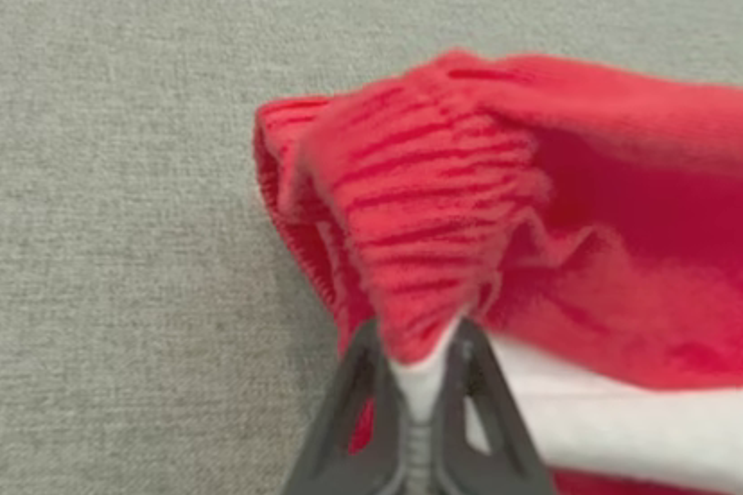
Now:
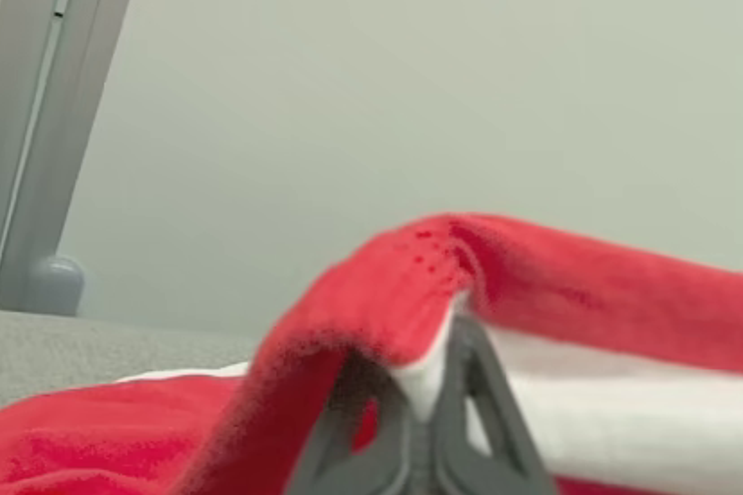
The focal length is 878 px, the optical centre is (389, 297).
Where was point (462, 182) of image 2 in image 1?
out of view
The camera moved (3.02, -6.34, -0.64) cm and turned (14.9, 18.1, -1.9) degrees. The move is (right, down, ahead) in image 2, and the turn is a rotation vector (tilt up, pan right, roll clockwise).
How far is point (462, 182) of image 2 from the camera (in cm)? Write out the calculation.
In image 1: out of view, so can't triangulate
Depth: about 77.4 cm
